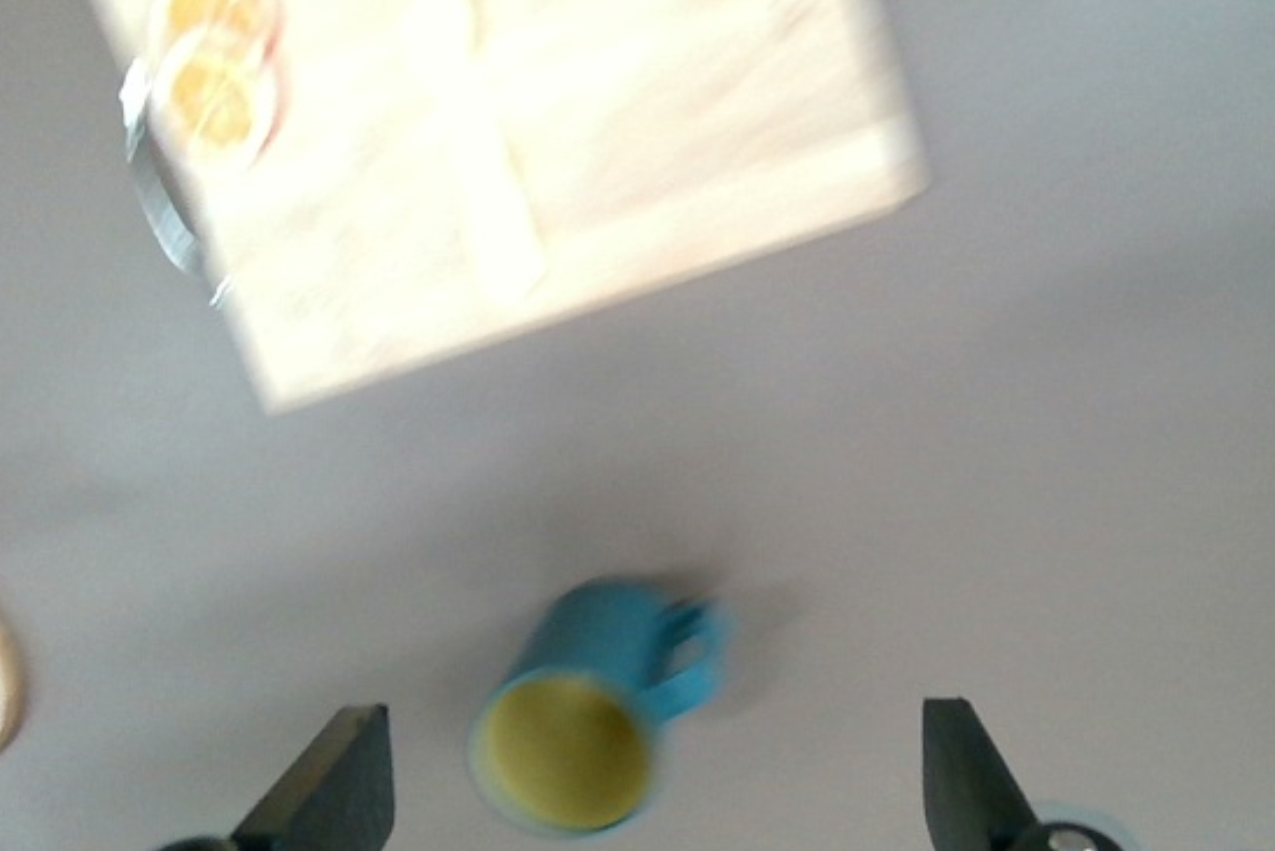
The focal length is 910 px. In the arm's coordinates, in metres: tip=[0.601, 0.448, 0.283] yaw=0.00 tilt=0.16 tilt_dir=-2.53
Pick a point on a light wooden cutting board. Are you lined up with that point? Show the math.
Light wooden cutting board: at (667, 89)
Where the gripper would land: (763, 393)
Gap right in the picture ~ -0.040 m
Gap up in the picture ~ 0.139 m
Picture right, in the arm's axes = (cos(yaw), sin(yaw)) = (cos(0.00), sin(0.00)) = (1.000, 0.000)
Picture up, in the arm's axes = (-sin(yaw), cos(yaw)) = (0.000, 1.000)
Move = gap right * picture right + gap up * picture up = -0.040 * (1.000, 0.000) + 0.139 * (0.000, 1.000) = (-0.040, 0.139) m
Target = tip + move = (0.601, 0.448) + (-0.040, 0.139) = (0.561, 0.587) m
Distance to move = sqrt((-0.040)**2 + 0.139**2) = 0.145 m
Lined up (within 0.02 m)? 0.145 >= 0.02, so no
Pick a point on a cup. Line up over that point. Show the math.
Cup: at (621, 660)
Where the gripper would land: (763, 393)
Gap right in the picture ~ -0.055 m
Gap up in the picture ~ -0.102 m
Picture right, in the arm's axes = (cos(yaw), sin(yaw)) = (cos(0.00), sin(0.00)) = (1.000, 0.000)
Picture up, in the arm's axes = (-sin(yaw), cos(yaw)) = (0.000, 1.000)
Move = gap right * picture right + gap up * picture up = -0.055 * (1.000, 0.000) + (-0.102) * (0.000, 1.000) = (-0.055, -0.102) m
Target = tip + move = (0.601, 0.448) + (-0.055, -0.102) = (0.546, 0.346) m
Distance to move = sqrt((-0.055)**2 + (-0.102)**2) = 0.116 m
Lined up before moving (within 0.02 m)? 0.116 >= 0.02, so no
